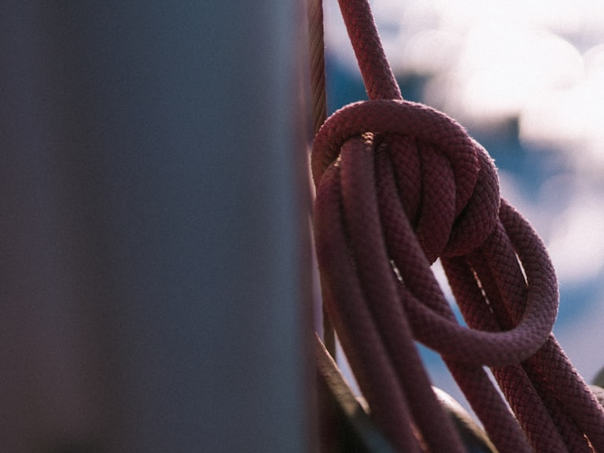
* **camera range to the rope knot:** 14.9 in
